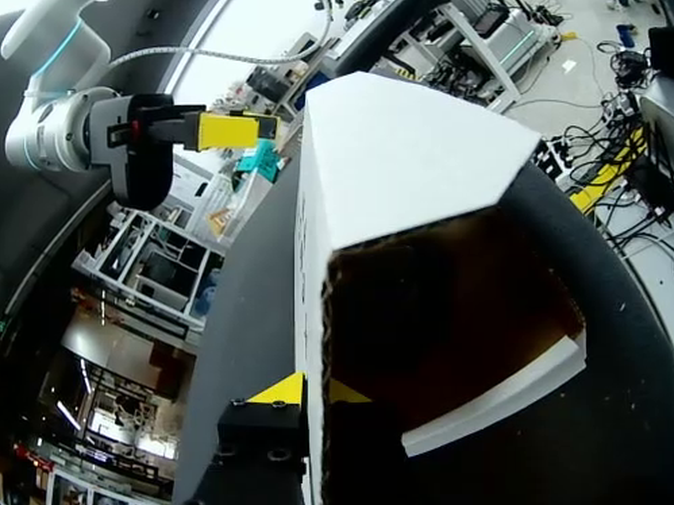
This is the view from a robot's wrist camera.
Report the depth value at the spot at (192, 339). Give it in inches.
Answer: 118 in
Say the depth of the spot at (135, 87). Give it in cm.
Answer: 332 cm
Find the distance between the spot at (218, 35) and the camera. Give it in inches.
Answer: 133 in
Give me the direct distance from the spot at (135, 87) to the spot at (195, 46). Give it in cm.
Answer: 122 cm
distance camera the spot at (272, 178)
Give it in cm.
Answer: 165 cm
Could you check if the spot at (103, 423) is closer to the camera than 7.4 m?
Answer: yes
